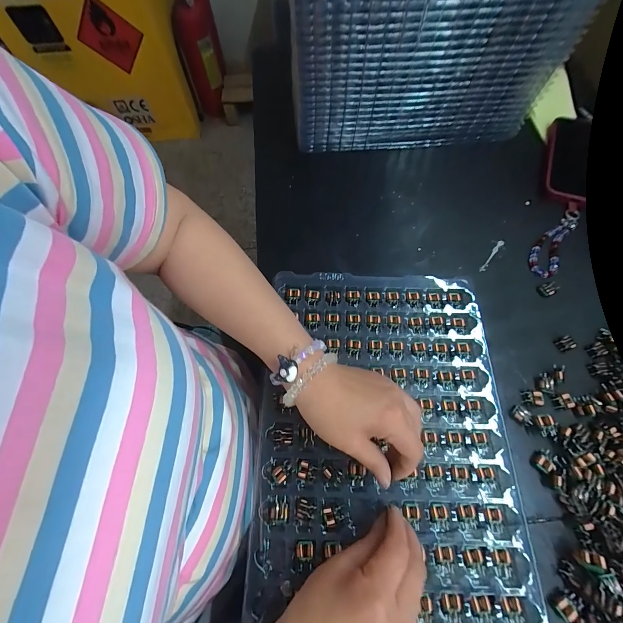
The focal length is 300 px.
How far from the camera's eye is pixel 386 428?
0.219 m

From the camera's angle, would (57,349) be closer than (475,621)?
Yes

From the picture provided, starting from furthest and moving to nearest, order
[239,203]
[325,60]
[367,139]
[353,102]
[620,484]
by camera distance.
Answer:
1. [239,203]
2. [367,139]
3. [353,102]
4. [325,60]
5. [620,484]

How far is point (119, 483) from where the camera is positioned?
0.132 meters

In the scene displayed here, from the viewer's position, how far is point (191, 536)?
0.750ft

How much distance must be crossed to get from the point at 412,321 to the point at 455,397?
0.298 feet

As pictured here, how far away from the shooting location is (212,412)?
256 millimetres

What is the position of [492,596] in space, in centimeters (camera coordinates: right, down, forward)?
(14.5, 22.8, 24.0)

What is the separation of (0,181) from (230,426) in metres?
0.218

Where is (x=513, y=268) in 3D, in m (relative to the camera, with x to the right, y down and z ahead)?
(0.257, -0.055, 0.381)

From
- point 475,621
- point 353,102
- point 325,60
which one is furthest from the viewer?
point 353,102

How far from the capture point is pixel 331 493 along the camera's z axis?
0.270 m

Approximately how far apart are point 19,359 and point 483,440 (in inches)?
13.62

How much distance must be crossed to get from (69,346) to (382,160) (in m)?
0.472

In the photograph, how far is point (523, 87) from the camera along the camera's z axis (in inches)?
15.93

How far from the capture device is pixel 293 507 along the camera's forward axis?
0.876 feet

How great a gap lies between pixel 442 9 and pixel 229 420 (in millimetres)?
469

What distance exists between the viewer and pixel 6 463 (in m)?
0.110

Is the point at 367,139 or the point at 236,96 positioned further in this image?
the point at 236,96

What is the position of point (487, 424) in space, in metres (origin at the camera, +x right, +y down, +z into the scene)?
(0.170, 0.109, 0.290)

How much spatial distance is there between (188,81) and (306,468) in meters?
1.903

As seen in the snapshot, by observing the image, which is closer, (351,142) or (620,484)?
(620,484)

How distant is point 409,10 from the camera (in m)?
0.320
